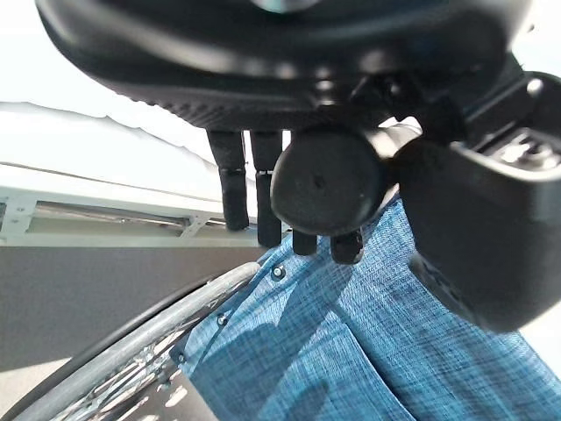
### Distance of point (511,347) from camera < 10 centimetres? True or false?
false

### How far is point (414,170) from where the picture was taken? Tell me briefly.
Relative to the camera, point (414,170) sits at a depth of 6.8 centimetres.

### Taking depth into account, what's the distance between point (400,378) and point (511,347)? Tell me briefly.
As the crow flies, point (400,378) to point (511,347) is 8.1 centimetres.

